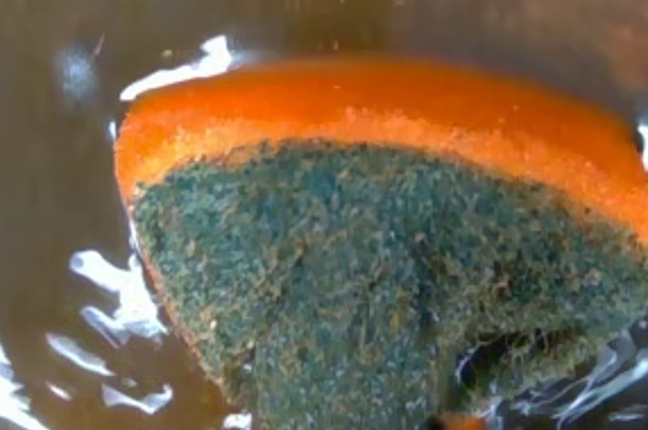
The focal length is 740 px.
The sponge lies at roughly 7.3 centimeters from the camera.
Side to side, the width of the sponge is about 4.7 centimeters.
